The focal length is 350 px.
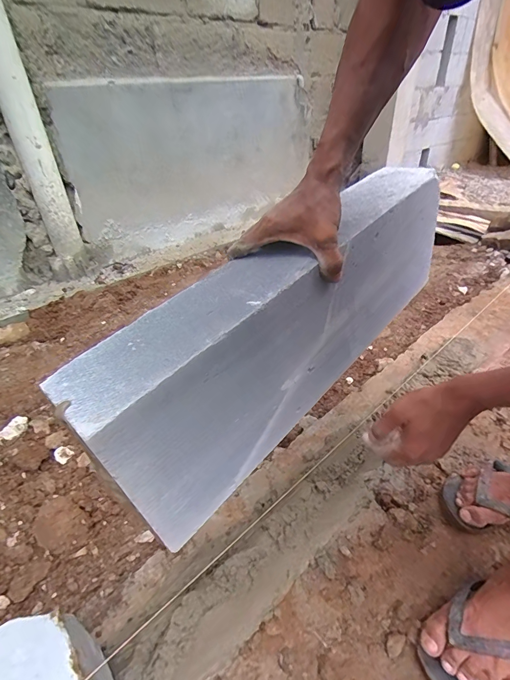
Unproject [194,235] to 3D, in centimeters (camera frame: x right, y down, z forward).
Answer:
(-28.8, -49.8, 168.4)

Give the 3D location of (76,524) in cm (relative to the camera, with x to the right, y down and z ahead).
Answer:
(-34.0, 35.2, 67.4)

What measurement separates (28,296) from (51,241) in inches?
8.84

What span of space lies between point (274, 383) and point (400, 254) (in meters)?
0.280

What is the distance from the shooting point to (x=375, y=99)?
347mm

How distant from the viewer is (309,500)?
608 mm

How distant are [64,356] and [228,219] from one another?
1081 mm

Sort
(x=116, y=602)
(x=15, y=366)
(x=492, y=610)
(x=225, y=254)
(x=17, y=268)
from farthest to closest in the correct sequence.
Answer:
(x=225, y=254)
(x=17, y=268)
(x=15, y=366)
(x=116, y=602)
(x=492, y=610)

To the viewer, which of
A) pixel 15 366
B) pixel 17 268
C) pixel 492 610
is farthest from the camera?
pixel 17 268

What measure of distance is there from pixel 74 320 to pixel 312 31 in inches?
66.41

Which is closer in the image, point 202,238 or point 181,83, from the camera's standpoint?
point 181,83

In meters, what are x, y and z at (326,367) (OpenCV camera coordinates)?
(0.094, 0.036, 0.465)

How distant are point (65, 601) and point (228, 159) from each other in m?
1.721

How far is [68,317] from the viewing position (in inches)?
47.80

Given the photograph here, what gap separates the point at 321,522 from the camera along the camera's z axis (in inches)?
24.33

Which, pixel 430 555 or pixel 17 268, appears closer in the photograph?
pixel 430 555

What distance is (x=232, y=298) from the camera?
0.351m

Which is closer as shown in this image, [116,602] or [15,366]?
[116,602]

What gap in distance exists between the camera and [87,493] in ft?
2.430

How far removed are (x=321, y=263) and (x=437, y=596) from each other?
1.727 ft

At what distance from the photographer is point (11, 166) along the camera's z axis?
1.205m

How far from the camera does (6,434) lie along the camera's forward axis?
825 millimetres

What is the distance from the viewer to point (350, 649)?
48.7 cm
